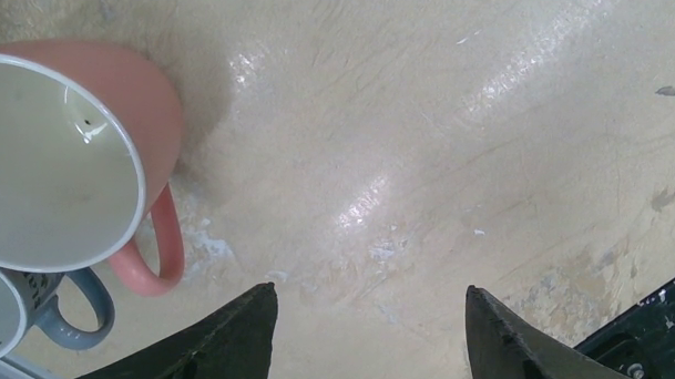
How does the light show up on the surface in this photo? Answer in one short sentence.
Light reflects off the surface in several bright, shiny patches.
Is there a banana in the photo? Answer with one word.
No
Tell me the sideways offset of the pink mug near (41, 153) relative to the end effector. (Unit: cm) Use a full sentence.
The left/right gap between the gripper fingers and the pink mug near (41, 153) measures 15 cm to the left.
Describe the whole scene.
Two mugs, a pink one with a white interior and a partly visible blue-grey one, sit at the left on a worn, beige surface. The surface is scuffed and marked with scratches and pale patches. Two dark gripper fingers reach in from the bottom edge, and part of a black object shows in the lower right corner.
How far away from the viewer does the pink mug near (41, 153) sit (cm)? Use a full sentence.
From the lens, the pink mug near (41, 153) is about 22 cm away.
